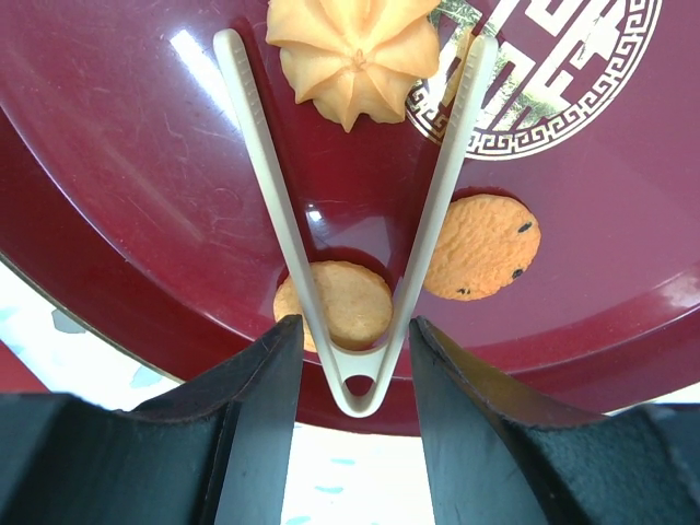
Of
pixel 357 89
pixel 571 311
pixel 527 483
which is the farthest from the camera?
pixel 571 311

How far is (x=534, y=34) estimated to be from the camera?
11.0cm

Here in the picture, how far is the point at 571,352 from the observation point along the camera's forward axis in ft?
0.615

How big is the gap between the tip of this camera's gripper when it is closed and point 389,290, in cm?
1.7

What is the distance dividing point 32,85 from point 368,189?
3.74 inches

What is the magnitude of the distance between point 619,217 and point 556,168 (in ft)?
0.109

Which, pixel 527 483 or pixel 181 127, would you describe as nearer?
pixel 527 483

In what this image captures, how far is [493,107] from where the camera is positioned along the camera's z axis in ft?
0.397

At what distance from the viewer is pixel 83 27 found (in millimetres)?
105

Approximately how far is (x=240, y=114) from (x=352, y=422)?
126 mm

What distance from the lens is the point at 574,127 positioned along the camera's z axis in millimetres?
126

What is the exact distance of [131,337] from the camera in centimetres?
14.3

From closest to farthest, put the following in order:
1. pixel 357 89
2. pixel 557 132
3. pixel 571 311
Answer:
pixel 357 89 < pixel 557 132 < pixel 571 311

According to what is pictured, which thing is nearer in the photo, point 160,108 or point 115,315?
point 160,108

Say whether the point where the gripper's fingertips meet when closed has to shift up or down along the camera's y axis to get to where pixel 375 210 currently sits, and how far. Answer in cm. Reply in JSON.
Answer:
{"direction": "up", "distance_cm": 3.7}

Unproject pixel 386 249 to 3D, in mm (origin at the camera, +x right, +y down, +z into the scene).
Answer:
(10, -7, 150)

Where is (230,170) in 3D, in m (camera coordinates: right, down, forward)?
(-0.039, -0.030, 0.130)

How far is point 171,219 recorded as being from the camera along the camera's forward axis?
13.9cm

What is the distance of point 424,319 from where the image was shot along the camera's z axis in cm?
13.8

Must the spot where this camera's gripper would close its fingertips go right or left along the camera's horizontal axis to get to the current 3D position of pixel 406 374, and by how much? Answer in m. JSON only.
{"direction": "right", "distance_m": 0.023}

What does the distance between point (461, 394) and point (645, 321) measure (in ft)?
0.456

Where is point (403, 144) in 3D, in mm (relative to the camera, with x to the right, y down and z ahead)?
(13, -37, 127)

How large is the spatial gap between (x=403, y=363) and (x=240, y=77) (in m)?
0.129

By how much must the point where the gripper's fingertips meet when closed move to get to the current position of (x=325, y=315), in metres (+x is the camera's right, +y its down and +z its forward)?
(-0.011, -0.001, 0.006)

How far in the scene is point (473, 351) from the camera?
185 millimetres

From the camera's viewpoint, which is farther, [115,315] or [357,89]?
[115,315]

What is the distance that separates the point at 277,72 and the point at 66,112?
0.195 ft
